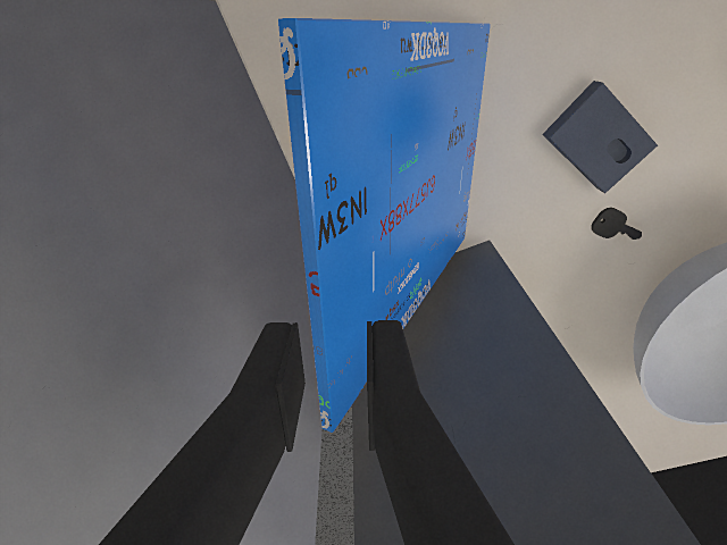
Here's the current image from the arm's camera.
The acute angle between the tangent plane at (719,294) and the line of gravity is 90°.
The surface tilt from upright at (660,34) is 90°.
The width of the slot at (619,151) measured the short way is 12 mm.
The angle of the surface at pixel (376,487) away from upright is 0°.
